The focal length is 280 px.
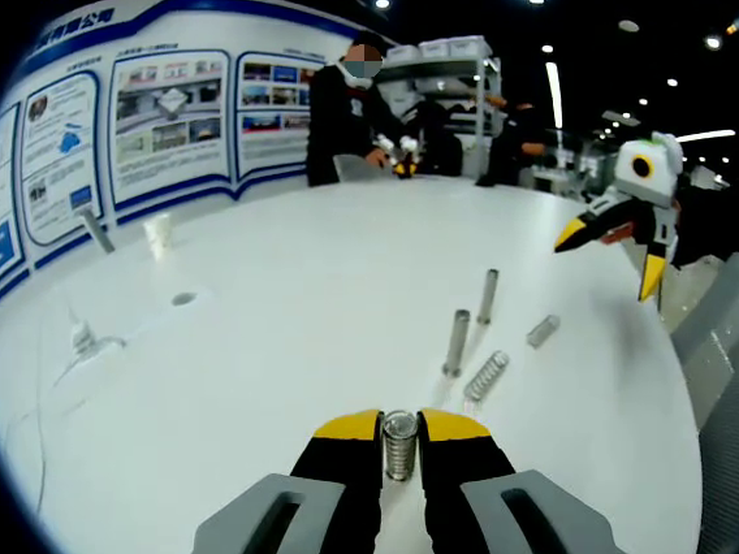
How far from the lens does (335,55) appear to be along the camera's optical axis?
2080 millimetres

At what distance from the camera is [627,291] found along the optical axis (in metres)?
0.295

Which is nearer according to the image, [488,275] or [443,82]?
[488,275]

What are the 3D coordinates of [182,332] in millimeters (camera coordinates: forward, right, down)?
(255, -212, 60)

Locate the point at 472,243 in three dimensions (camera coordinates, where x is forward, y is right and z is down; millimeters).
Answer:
(475, 187, -61)

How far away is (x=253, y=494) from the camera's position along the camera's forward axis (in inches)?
1.86

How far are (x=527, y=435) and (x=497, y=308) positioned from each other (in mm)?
164

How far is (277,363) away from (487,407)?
0.173 metres

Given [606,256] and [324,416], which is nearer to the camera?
[324,416]

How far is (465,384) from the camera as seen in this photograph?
19.5 cm

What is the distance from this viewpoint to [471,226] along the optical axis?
1.879ft

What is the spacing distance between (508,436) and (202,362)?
261 millimetres

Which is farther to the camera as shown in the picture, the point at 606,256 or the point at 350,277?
the point at 606,256

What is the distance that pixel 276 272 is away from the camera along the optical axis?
0.385 meters

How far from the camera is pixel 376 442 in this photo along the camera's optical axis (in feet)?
0.267

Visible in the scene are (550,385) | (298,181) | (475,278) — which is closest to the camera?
(550,385)

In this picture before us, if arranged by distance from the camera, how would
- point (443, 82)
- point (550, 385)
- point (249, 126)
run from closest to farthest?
point (550, 385) → point (249, 126) → point (443, 82)

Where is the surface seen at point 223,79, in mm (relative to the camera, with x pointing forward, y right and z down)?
(1435, -1119, -1443)

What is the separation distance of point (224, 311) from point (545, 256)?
1.677 feet

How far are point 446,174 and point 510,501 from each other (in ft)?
7.845

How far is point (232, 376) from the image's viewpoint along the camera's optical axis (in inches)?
8.06

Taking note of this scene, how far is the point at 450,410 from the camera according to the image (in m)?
0.173

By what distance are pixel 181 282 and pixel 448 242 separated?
461 mm
